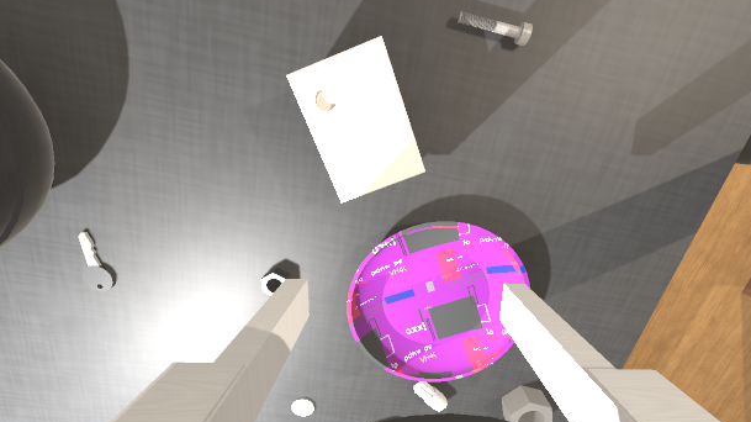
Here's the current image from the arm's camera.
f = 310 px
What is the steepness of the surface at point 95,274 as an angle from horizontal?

0°.

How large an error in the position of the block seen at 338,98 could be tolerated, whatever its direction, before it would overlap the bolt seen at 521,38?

5.0 cm.

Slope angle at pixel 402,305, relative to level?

0°.

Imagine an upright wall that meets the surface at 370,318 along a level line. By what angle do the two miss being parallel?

63°.

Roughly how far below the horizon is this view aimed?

76°.

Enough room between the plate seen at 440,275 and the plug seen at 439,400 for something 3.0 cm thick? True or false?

False.

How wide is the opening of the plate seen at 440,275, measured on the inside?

13.7 cm.

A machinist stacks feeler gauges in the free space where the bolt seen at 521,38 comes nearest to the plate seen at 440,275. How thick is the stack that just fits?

11.6 cm.

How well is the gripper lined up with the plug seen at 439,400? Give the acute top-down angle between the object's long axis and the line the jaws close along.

44°.

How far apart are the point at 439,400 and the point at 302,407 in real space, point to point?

12.8 cm.

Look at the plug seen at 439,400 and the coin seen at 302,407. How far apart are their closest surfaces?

9.6 cm.

